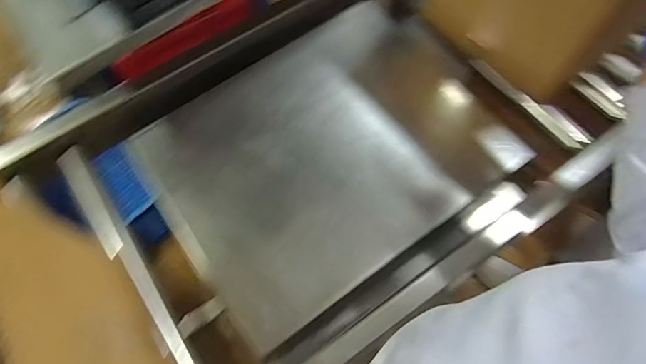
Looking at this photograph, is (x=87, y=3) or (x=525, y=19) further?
(x=525, y=19)

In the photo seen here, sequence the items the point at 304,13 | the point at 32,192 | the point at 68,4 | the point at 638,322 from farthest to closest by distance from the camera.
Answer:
the point at 304,13 → the point at 32,192 → the point at 68,4 → the point at 638,322

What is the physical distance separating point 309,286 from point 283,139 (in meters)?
0.242

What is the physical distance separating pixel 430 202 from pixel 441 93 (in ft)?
0.823

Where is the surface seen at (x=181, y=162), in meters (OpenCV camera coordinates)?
(-0.231, -0.032, 0.684)

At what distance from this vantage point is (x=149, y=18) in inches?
21.62

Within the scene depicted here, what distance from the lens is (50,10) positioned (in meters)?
0.516

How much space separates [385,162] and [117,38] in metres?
0.425

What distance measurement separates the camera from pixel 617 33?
2.371ft

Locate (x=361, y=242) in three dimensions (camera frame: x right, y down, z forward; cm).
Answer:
(5.7, 9.2, 65.2)

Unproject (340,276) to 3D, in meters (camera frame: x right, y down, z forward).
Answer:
(0.026, 0.142, 0.642)

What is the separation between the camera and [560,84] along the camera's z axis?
2.575ft

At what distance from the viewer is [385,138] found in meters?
0.704

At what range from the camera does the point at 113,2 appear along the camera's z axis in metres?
0.542

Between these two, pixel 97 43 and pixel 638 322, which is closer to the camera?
pixel 638 322

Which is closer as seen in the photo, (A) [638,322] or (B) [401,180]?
(A) [638,322]

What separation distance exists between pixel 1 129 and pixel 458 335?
173.4 centimetres

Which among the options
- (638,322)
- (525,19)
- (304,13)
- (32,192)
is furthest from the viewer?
(304,13)

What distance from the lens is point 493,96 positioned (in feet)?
2.484

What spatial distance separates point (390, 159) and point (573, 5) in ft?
1.129

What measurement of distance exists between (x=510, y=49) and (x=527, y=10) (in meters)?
0.088

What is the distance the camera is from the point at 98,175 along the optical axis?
686 millimetres

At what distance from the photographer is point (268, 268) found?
65.2cm
